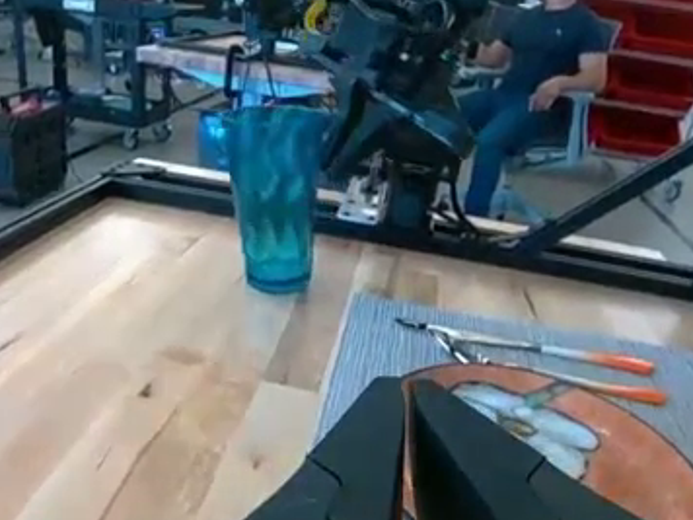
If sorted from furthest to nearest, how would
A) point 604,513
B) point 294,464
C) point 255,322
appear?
point 255,322 → point 294,464 → point 604,513

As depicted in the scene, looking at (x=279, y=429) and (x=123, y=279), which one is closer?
(x=279, y=429)

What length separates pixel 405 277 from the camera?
680 millimetres

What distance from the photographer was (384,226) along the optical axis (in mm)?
761

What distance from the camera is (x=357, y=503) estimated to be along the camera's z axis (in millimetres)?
62

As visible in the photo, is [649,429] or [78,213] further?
[78,213]

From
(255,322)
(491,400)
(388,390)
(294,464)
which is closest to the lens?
(388,390)

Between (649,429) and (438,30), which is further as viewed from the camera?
(438,30)

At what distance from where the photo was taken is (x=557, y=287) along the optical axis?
2.342ft

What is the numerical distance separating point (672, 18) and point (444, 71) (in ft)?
13.429

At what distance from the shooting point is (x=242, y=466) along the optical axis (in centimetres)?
37.2

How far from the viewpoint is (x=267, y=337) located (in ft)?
1.714

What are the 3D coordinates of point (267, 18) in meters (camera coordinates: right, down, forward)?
(-0.316, -0.964, 2.584)

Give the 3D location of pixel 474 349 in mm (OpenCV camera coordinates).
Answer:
(111, 78, 545)

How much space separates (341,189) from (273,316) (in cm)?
34.9

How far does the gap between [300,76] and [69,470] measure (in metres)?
2.219

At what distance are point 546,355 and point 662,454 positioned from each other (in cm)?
15.5

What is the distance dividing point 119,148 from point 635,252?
3.974 metres

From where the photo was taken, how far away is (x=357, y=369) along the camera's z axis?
49.0 centimetres

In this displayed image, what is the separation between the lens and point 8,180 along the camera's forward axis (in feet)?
10.415

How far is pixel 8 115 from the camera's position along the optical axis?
3.089m

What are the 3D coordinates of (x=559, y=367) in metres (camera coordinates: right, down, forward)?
(0.184, 0.093, 0.538)

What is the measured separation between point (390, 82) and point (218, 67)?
6.709 ft
